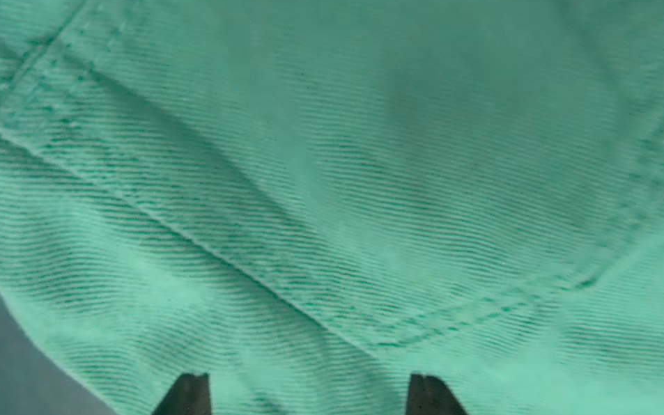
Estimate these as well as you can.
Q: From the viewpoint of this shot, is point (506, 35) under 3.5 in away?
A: No.
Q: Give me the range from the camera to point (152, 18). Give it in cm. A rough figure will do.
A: 11 cm.
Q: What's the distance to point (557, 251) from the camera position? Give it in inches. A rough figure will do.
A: 5 in.
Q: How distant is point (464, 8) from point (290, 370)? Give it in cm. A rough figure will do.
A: 11 cm.
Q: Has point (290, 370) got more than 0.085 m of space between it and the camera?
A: Yes.
